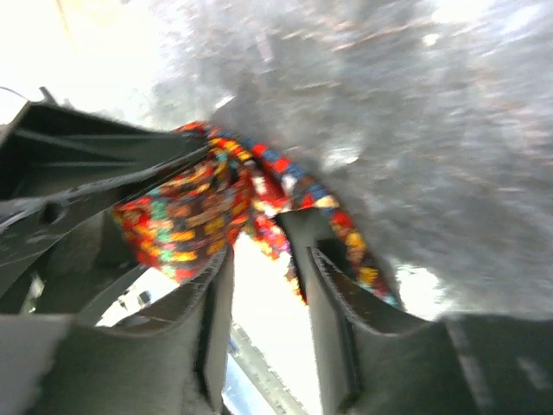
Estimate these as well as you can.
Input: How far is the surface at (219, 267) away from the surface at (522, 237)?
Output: ~8.7 cm
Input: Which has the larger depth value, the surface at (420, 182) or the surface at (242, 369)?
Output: the surface at (242, 369)
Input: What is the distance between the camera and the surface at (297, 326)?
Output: ~22.7 cm
